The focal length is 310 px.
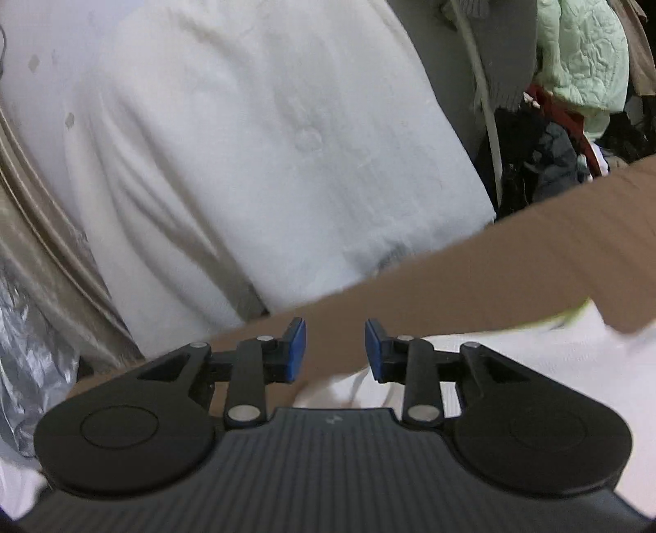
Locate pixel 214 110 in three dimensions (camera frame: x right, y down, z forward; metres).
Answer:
(-0.197, -0.258, 0.446)

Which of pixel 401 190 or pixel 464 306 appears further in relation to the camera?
pixel 401 190

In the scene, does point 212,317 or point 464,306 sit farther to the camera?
point 212,317

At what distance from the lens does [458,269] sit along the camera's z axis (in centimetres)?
33.3

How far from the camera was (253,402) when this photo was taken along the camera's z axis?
67mm

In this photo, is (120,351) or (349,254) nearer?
(349,254)

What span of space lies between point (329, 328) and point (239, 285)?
0.32 metres

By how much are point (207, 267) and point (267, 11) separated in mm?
508

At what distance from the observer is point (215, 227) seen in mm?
490

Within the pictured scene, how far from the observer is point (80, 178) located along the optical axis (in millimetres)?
485

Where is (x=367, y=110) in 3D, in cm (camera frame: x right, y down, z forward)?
(6.1, -25.6, 46.6)

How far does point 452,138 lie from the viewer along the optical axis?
494 millimetres

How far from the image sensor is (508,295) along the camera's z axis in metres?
0.28

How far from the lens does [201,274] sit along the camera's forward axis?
0.58 metres

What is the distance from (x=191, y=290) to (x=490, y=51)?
853 millimetres

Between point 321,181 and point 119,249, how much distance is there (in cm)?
45.9

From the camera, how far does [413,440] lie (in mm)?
53

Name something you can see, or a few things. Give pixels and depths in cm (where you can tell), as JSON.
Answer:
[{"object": "big white cushion", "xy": [254, 156], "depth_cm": 47.1}, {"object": "white garment", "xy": [513, 353]}]
